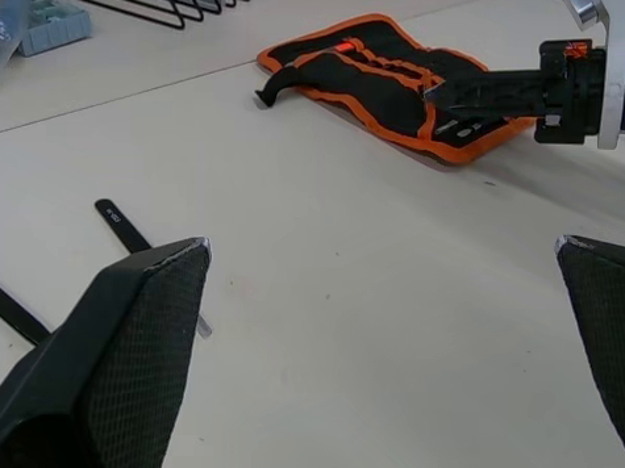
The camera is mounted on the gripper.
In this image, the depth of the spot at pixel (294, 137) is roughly 13.6 inches.
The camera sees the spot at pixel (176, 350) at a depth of 3.5 inches.
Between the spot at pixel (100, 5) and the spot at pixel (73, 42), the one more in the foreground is the spot at pixel (73, 42).
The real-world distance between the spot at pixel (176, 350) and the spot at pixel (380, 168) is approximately 9.9 inches.
